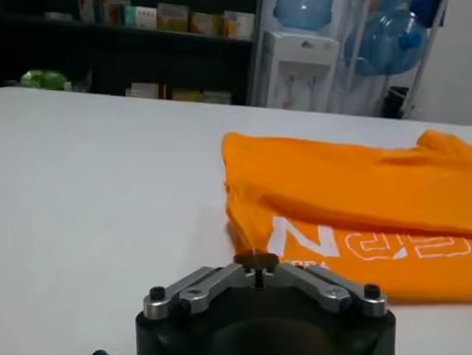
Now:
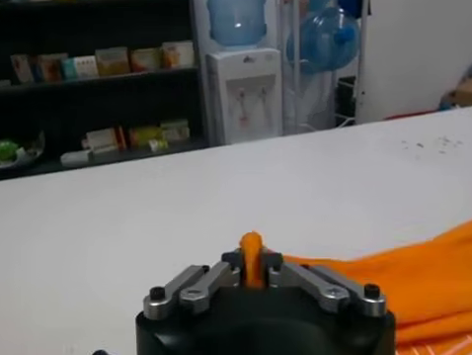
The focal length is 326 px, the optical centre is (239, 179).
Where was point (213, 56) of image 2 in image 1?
[272, 34]
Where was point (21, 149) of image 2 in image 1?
[68, 83]
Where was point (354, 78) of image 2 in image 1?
[406, 89]
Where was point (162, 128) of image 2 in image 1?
[204, 95]
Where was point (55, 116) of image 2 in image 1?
[106, 60]
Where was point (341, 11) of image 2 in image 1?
[412, 15]
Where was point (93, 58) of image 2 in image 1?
[154, 11]
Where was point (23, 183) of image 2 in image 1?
[75, 97]
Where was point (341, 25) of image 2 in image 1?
[409, 29]
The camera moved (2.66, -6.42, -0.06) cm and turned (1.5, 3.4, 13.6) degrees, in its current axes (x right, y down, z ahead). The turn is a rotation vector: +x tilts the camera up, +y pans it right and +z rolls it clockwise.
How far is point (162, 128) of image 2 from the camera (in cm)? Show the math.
In image 1: (204, 95)
Lens distortion: small
Without the rotation = (204, 95) rotated by (-1.5, -3.4, -13.6) degrees = (167, 116)
Parallax in y = 116 - 128 = -12 px
Pixels from centre = 116 - 179 = -63 px
Depth = (focal length · move down - pixels from centre · move ahead) / parallax = (326 · (-6.42) - (-63) · (-0.06)) / (-12) = (-2092.92 - 3.78) / (-12) = -2096.7 / (-12) = 174.7 cm
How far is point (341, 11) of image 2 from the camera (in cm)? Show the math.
In image 1: (412, 15)
Lens distortion: small
Without the rotation = (412, 15) rotated by (-1.5, -3.4, -13.6) degrees = (346, -3)
Parallax in y = -3 - 11 = -14 px
Pixels from centre = -3 - 179 = -182 px
Depth = (focal length · move down - pixels from centre · move ahead) / parallax = (326 · (-6.42) - (-182) · (-0.06)) / (-14) = (-2092.92 - 10.92) / (-14) = -2103.84 / (-14) = 150.3 cm
